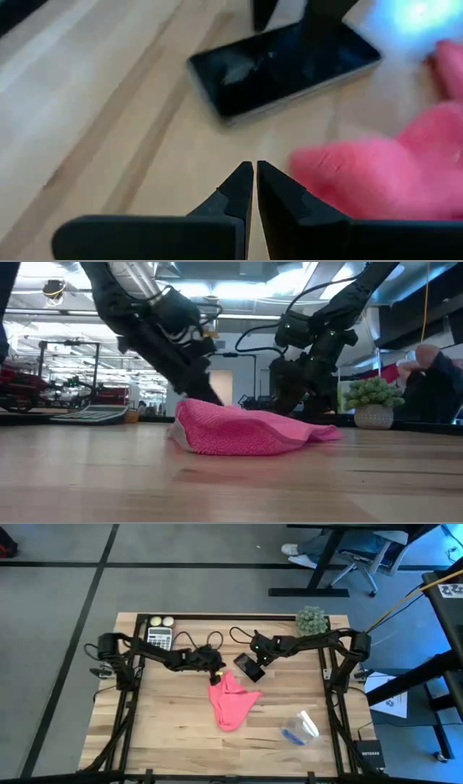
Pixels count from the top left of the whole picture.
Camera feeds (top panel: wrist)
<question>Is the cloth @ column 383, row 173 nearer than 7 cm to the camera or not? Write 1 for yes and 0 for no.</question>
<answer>0</answer>
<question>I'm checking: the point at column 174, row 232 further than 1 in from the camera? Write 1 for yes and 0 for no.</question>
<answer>1</answer>
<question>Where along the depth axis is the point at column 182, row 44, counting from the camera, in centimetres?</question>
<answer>roughly 21.8 cm</answer>
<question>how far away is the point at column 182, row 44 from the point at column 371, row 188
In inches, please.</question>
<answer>roughly 7.5 in</answer>
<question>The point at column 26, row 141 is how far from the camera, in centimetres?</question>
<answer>roughly 17.2 cm</answer>
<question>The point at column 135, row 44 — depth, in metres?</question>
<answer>roughly 0.223 m</answer>
